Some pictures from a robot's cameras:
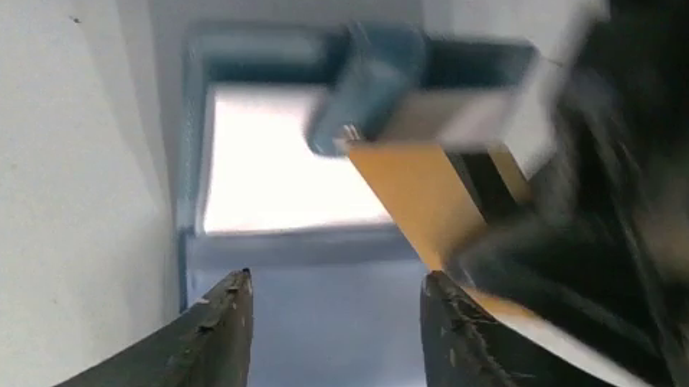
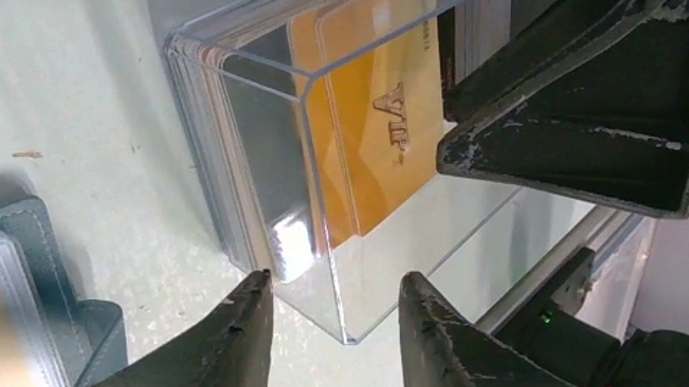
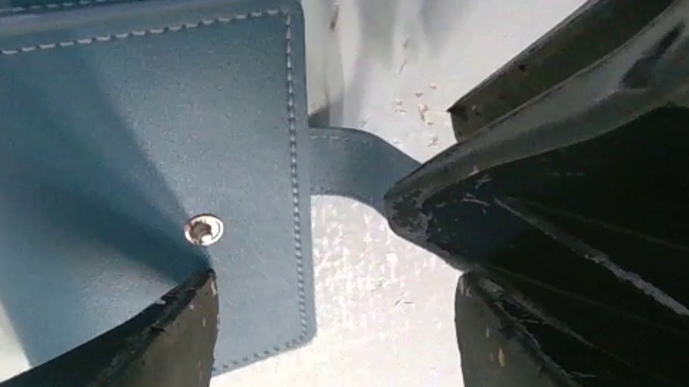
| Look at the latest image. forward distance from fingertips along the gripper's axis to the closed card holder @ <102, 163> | 8 millimeters |
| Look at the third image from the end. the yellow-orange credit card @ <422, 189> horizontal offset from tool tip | 24 millimeters to the right |
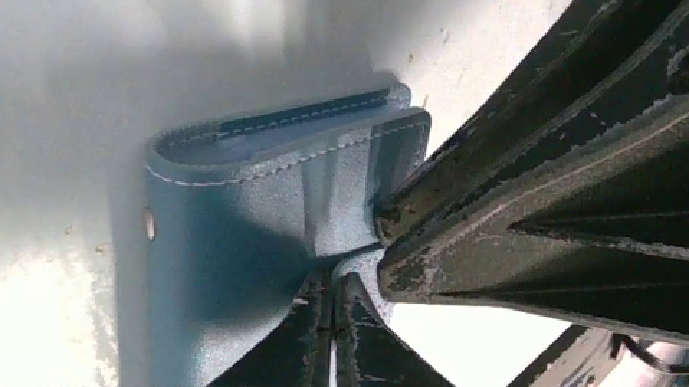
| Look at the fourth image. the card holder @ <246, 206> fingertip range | 37 millimeters |
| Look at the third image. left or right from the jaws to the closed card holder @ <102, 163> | left |
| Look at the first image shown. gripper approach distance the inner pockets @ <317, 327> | 30 millimeters |
